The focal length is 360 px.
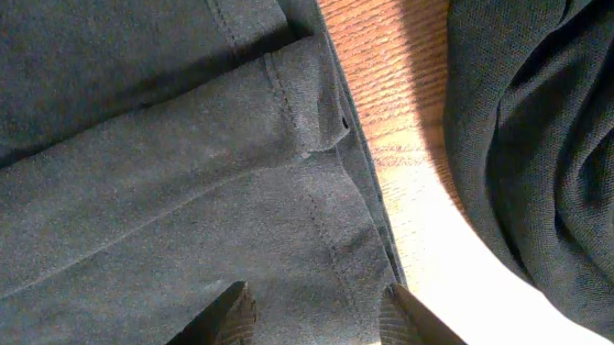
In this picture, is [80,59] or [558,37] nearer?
[558,37]

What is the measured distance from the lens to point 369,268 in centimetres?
15.8

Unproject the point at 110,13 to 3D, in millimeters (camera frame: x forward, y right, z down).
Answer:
(137, -75, -61)

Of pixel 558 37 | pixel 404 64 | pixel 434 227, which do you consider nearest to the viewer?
pixel 558 37

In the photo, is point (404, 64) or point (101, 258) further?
point (101, 258)

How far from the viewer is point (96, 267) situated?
165 millimetres

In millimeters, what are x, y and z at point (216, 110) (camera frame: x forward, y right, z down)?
(133, -34, -23)

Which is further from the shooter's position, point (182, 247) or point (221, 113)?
point (182, 247)

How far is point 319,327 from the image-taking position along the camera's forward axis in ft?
0.550

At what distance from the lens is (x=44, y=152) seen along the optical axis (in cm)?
14.7

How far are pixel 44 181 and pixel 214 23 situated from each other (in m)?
0.094

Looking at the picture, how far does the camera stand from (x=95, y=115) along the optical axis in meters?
0.148

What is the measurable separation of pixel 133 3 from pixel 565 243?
0.642 feet

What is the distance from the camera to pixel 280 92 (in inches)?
4.94

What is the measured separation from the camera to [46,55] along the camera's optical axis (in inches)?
5.63

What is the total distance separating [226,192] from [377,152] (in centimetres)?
6.7

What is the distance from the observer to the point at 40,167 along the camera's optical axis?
0.146 m

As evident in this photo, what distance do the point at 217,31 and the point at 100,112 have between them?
59mm

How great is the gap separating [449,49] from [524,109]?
0.122 ft

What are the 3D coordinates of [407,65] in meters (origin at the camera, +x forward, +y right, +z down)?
(0.141, 0.040, -0.043)

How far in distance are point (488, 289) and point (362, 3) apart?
14.2 centimetres

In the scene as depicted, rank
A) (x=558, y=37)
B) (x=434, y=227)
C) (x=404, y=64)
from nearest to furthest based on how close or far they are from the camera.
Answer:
(x=558, y=37) → (x=404, y=64) → (x=434, y=227)

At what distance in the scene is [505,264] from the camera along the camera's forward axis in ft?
0.521
